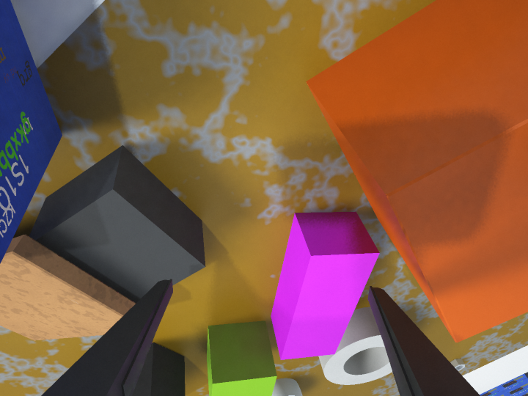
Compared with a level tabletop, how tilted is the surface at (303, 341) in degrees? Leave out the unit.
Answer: 0
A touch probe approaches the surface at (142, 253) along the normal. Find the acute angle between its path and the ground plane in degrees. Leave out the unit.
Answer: 90
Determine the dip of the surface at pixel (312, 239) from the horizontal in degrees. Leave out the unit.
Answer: 90
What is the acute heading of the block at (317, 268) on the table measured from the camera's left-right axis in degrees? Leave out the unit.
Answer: 82
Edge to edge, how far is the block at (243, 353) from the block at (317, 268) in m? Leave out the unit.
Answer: 0.005
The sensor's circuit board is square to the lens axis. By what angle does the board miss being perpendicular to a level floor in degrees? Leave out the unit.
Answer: 50
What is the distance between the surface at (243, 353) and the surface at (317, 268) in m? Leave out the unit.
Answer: 0.078
